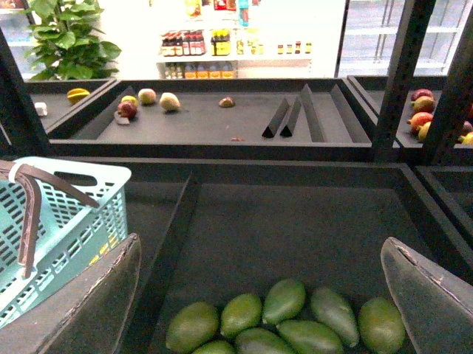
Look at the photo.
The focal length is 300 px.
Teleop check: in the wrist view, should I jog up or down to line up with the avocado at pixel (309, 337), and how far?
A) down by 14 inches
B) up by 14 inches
A
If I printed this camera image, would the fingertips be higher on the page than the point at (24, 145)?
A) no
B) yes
A
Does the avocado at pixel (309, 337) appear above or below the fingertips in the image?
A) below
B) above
A
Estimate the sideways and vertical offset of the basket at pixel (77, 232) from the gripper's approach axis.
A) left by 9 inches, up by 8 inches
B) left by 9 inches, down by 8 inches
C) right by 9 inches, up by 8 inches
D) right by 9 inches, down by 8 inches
B
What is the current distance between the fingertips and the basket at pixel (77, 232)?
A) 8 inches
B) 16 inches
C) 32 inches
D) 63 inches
B
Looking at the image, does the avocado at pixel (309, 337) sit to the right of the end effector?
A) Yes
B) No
A
